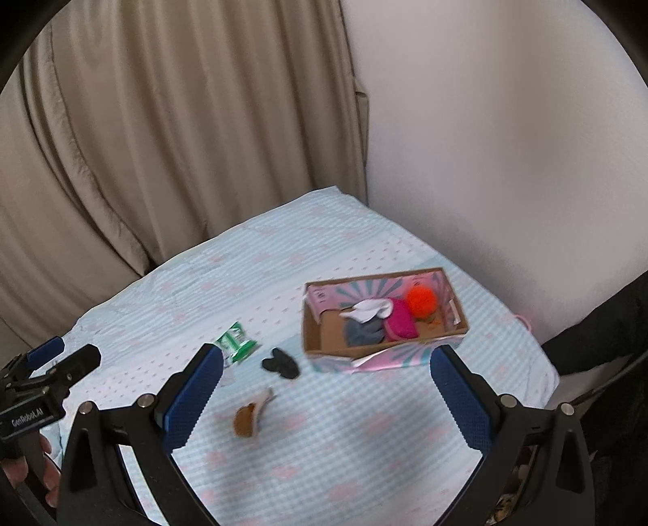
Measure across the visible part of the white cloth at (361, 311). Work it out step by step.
Physical span ≈ 11.6 cm
Edge pixels: (340, 316), (393, 305)
Span in pixels = sqrt((393 - 340)^2 + (316 - 305)^2) = 54 px
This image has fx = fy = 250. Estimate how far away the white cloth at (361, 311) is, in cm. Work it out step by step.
Depth = focal length * physical span / span in pixels = 250 * 11.6 / 54 = 53.7 cm
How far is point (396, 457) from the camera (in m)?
0.346
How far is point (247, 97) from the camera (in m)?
0.671
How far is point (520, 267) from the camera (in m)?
0.547
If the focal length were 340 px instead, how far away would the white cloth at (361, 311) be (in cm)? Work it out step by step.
Depth = focal length * physical span / span in pixels = 340 * 11.6 / 54 = 73.0 cm
